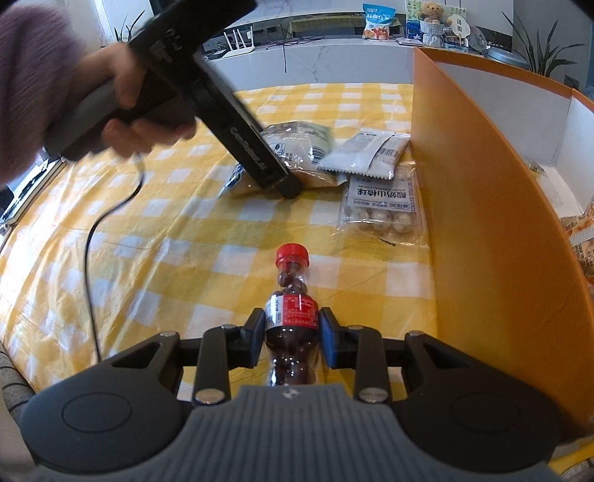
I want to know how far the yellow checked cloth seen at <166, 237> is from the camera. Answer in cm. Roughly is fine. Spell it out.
twenty-four centimetres
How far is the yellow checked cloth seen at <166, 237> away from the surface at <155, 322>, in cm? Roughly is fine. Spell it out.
nine centimetres
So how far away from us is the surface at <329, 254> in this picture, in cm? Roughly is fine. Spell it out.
twenty centimetres
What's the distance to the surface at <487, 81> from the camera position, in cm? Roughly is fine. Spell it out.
nineteen centimetres
